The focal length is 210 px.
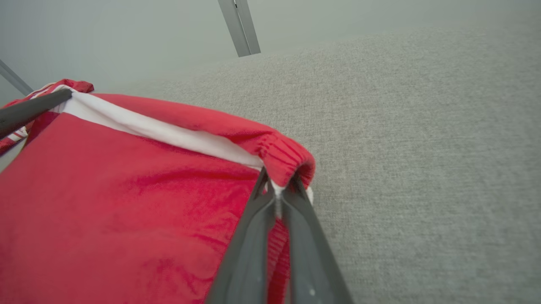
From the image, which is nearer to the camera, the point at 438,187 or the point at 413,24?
the point at 438,187

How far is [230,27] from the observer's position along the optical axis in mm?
571

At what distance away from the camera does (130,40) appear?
64.1cm

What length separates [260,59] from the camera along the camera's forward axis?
28.0 cm

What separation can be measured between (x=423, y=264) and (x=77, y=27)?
97.3 cm

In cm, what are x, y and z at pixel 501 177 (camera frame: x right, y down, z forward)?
(11.8, 1.3, 10.1)

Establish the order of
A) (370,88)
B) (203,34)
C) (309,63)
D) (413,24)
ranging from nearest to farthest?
(370,88) → (309,63) → (413,24) → (203,34)

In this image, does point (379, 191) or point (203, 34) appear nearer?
point (379, 191)

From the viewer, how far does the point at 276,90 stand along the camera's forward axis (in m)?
0.203

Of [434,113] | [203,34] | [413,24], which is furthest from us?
[203,34]

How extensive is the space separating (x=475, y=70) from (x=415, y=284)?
0.175 metres

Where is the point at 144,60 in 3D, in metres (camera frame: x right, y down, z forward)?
(-0.417, -0.306, 0.684)

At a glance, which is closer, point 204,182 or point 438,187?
point 438,187

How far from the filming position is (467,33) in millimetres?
202

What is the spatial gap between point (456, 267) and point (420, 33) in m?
0.244

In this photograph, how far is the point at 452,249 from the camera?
88 millimetres

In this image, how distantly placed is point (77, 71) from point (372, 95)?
1.034 meters

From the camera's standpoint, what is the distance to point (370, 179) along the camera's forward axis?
11.8 cm

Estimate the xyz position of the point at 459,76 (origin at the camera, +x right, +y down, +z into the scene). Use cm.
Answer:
(14.8, -5.9, 15.7)

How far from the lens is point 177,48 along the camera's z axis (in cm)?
64.0

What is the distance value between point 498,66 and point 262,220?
22.4 cm

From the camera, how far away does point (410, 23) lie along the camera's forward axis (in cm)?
49.6

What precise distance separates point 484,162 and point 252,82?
0.198 metres
